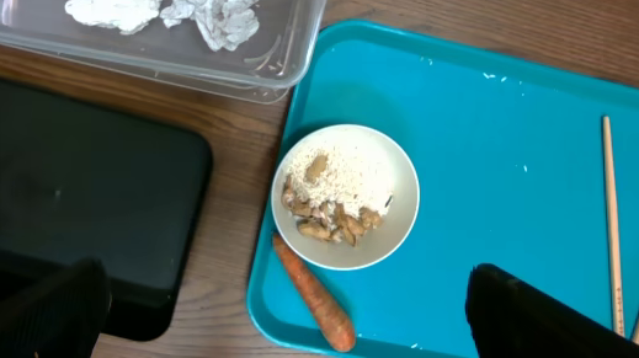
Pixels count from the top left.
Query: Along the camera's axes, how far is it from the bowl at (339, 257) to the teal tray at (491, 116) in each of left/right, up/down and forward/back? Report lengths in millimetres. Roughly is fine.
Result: 145 right / 121 up / 31 forward
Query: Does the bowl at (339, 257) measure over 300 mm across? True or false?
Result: False.
